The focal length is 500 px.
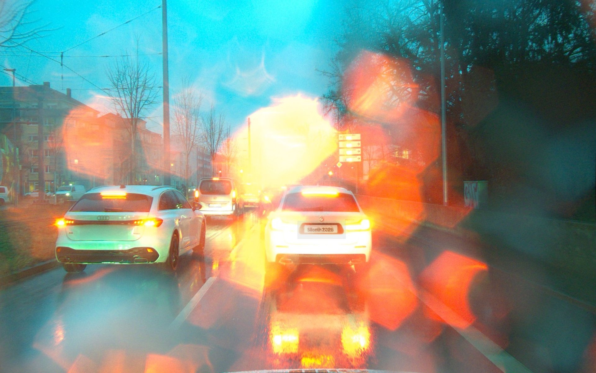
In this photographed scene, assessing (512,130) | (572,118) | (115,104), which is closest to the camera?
(572,118)

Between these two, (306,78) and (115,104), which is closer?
(115,104)

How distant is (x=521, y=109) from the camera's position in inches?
462

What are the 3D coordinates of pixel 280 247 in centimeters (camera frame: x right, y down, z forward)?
(-35, 95, 783)

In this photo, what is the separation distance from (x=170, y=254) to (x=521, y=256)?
698 centimetres

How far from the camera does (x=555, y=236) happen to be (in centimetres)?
903

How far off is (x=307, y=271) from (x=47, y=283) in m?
3.91

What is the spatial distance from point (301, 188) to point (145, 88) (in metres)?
13.2

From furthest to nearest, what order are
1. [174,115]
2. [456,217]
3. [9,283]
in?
[174,115]
[456,217]
[9,283]

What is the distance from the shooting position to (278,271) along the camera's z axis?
777 cm

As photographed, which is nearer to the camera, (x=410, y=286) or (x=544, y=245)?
(x=410, y=286)

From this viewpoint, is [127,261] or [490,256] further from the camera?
[490,256]

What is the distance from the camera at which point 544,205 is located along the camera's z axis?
11989mm

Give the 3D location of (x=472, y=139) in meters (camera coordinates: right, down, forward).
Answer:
(4.71, -1.16, 13.94)

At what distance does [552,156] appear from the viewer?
11.1m

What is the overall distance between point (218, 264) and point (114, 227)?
42.1ft

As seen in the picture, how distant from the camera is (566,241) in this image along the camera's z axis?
28.4ft

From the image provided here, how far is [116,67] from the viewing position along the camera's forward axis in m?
18.8

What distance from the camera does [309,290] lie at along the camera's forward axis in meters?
7.76

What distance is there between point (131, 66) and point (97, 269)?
13.0 metres

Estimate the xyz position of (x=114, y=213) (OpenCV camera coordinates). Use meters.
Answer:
(-2.86, 0.44, 7.62)

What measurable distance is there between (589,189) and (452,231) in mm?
4508

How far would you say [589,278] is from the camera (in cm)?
783
